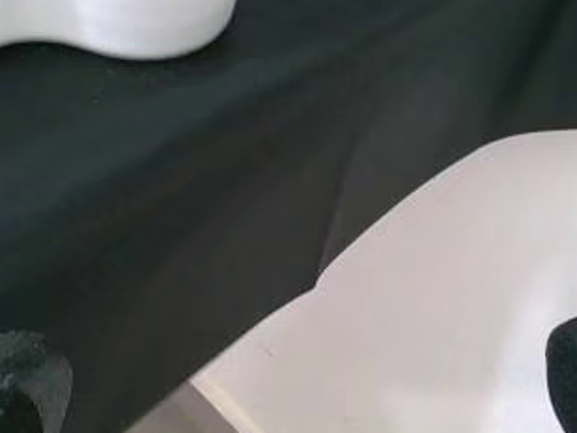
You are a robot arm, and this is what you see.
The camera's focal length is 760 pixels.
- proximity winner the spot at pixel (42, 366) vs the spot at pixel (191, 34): spot at pixel (42, 366)
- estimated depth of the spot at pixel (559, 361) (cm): 9.8
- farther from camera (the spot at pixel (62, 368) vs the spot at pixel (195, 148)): spot at pixel (195, 148)
